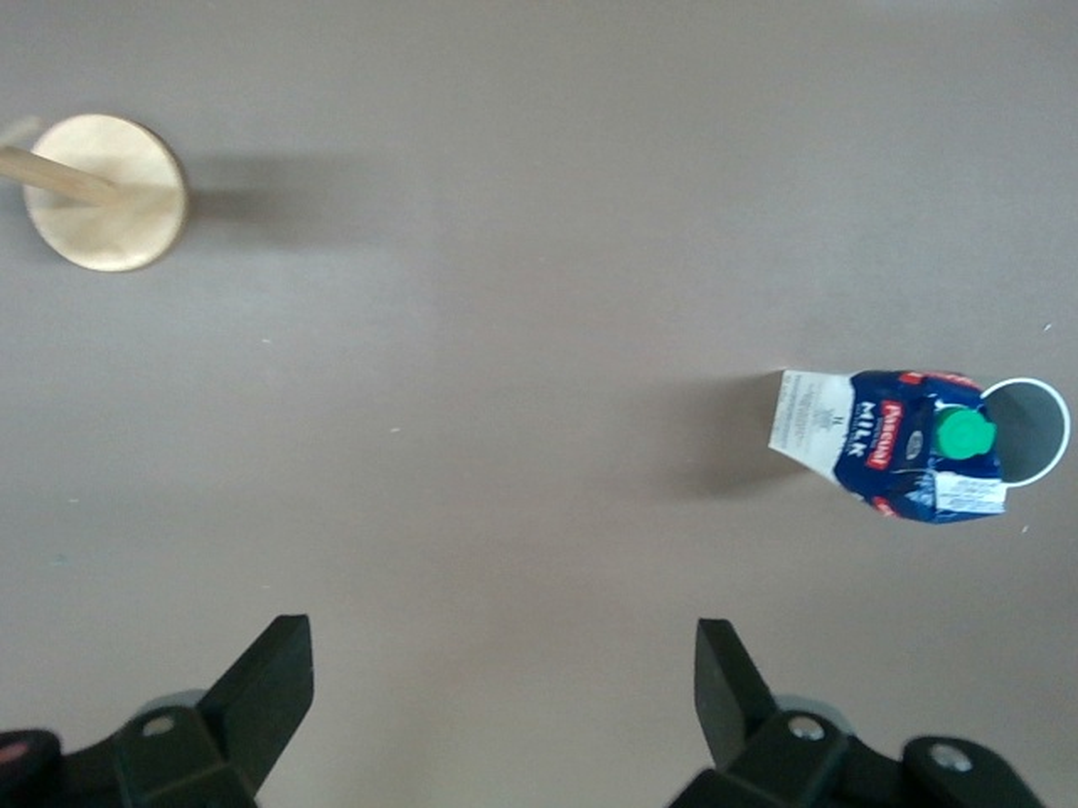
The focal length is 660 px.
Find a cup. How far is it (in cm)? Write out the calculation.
Position in the image: (1035, 435)
Edge pixels: (1019, 380), (1044, 476)
Span in the image = sqrt((1044 - 1019)**2 + (476 - 380)**2) = 99 px
Real span ~ 7.5 cm
Distance from the camera = focal length * real span / span in the image = 660 * 7.5 / 99 = 50.0 cm
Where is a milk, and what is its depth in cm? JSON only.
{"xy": [885, 441], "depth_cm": 42.4}
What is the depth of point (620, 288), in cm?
56.0
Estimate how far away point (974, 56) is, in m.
0.543
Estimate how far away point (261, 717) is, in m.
0.125
